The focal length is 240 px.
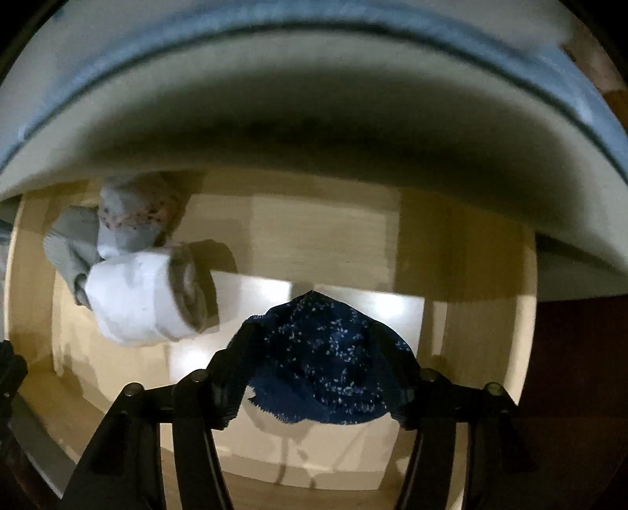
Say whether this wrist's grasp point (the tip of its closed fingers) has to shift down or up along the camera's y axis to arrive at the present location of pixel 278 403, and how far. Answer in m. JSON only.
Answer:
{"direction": "down", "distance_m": 0.036}

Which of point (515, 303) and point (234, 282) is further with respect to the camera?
point (234, 282)

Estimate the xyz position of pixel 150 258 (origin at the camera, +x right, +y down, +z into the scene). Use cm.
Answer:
(-8.7, -0.4, 10.9)

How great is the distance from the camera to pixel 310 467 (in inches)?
4.98

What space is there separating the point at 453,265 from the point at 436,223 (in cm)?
3.2

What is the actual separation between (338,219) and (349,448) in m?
0.156

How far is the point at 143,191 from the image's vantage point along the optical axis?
0.127 m

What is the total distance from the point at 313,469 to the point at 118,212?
222 millimetres

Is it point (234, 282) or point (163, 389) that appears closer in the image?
point (163, 389)

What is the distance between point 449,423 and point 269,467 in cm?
14.3

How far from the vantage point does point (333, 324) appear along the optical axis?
0.380 feet

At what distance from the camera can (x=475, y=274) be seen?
0.118 m

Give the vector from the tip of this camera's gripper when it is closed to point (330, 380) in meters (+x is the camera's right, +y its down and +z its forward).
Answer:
(0.007, 0.019, -0.021)

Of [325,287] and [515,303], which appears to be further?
[325,287]

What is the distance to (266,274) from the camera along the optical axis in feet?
0.488

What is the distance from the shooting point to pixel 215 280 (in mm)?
149

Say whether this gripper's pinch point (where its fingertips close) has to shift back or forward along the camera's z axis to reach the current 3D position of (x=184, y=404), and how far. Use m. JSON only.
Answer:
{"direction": "back", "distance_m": 0.071}

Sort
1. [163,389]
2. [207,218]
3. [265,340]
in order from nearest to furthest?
1. [163,389]
2. [265,340]
3. [207,218]

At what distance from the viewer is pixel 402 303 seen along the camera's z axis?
0.144 meters

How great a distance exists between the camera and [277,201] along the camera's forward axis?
15.5 cm

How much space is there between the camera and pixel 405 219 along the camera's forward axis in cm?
15.2

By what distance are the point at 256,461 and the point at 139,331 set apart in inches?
4.70

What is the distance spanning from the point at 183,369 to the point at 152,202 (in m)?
0.117

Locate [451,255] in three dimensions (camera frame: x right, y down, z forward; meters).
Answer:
(0.096, -0.008, 0.149)

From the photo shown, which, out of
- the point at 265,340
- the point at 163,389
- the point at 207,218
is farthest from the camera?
the point at 207,218

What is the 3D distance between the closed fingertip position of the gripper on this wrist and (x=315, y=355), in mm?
19

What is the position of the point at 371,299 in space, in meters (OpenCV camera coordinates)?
(0.036, 0.020, 0.145)
